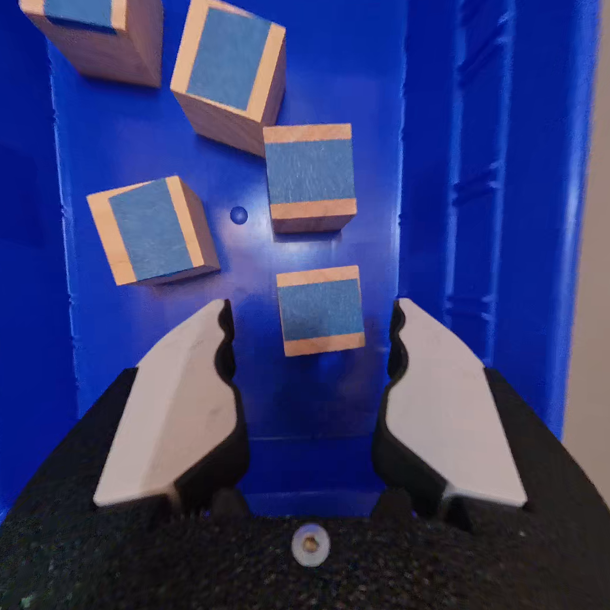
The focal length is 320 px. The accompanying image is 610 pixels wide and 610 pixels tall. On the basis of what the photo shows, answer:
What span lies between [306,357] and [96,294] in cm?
12.1

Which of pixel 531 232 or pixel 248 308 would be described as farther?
pixel 248 308

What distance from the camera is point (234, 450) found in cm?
6.8

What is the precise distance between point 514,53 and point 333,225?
0.300 feet

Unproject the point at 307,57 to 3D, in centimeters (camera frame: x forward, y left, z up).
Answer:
(18.0, -0.2, 13.1)

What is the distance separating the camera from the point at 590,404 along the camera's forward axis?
203 mm

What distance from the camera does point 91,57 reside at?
157 mm

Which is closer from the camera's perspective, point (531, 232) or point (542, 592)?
point (542, 592)

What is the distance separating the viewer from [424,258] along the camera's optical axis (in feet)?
0.52

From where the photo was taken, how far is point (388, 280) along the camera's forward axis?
188mm

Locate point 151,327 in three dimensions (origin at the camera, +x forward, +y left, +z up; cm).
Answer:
(18.1, 8.6, -1.4)

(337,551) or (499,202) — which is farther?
(499,202)

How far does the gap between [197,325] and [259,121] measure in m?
0.09

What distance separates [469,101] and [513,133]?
0.03 m

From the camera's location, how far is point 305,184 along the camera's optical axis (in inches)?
5.71

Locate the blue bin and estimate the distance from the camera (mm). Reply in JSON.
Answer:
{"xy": [426, 111], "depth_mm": 160}

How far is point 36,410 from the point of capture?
152 mm

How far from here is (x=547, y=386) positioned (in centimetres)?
9.2
